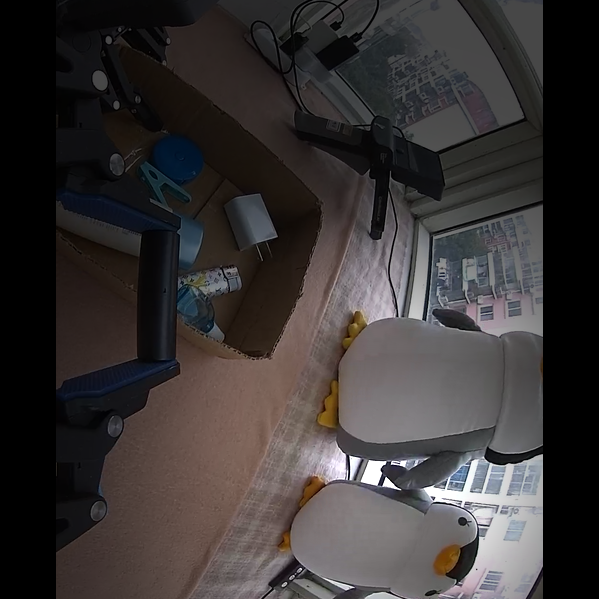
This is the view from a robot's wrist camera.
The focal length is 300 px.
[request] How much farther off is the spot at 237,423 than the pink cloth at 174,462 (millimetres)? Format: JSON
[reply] {"result_mm": 47}
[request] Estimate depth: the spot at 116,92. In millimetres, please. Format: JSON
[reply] {"result_mm": 155}
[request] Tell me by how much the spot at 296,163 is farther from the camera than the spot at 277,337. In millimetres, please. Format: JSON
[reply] {"result_mm": 148}
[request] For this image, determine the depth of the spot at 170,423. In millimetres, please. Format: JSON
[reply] {"result_mm": 209}
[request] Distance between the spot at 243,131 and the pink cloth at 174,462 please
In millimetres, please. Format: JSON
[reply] {"result_mm": 291}
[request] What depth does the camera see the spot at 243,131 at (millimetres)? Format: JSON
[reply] {"result_mm": 227}
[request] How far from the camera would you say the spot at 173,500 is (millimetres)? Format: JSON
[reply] {"result_mm": 196}
